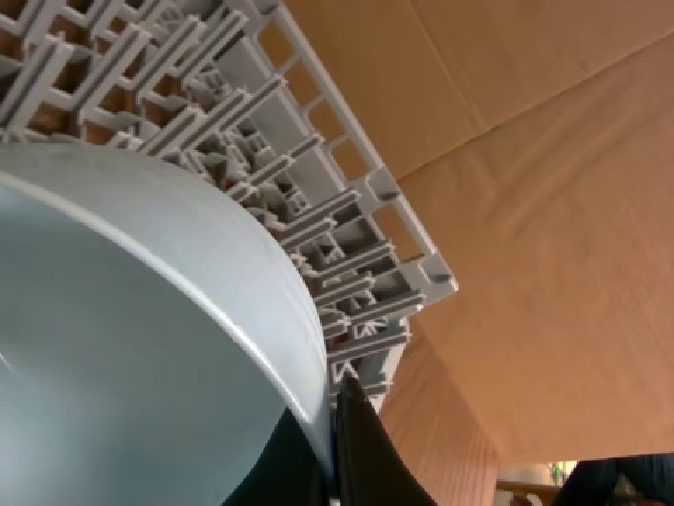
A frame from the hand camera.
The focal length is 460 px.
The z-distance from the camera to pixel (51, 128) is 10.5 in.
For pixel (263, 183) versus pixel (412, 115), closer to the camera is pixel (263, 183).
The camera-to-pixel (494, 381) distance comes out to 22.0 in.
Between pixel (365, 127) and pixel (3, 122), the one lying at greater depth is pixel (365, 127).
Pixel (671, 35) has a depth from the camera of 14.0 in.
